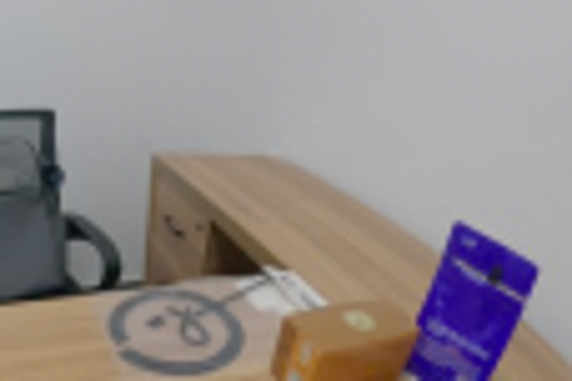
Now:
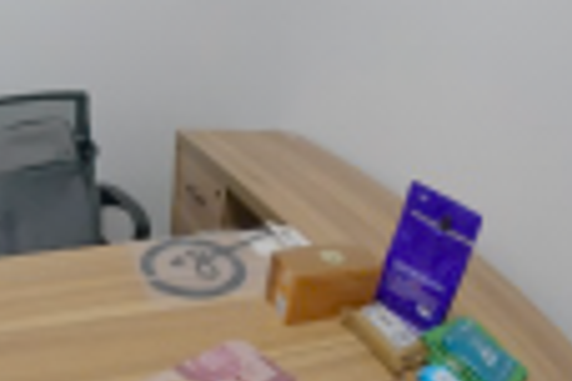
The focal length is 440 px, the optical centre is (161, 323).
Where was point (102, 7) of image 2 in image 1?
[77, 18]
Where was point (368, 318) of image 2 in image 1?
out of view
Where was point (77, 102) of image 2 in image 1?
[43, 121]
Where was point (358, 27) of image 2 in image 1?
[358, 42]
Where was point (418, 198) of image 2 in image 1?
[463, 243]
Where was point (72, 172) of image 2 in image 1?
[35, 201]
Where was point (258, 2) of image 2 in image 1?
[245, 17]
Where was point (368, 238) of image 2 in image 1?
[385, 286]
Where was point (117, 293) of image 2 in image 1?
[77, 368]
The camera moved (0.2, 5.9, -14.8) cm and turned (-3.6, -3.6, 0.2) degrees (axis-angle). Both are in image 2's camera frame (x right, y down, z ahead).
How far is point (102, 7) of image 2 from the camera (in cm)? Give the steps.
In image 1: (77, 18)
Lens distortion: too large to triangulate
Depth ≈ 129.7 cm
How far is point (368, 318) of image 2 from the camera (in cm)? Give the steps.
In image 1: out of view, so can't triangulate
Depth ≈ 53.4 cm
